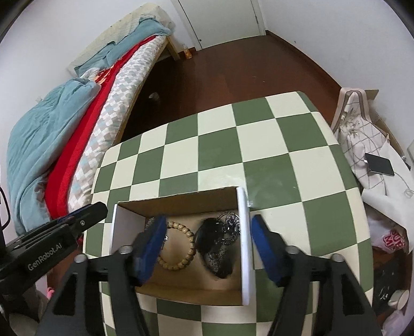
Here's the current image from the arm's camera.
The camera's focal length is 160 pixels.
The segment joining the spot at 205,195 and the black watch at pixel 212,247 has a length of 8 cm.
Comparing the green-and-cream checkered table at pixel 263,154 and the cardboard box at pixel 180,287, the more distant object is the green-and-cream checkered table.
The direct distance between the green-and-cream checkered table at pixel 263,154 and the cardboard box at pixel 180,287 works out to 23 cm.
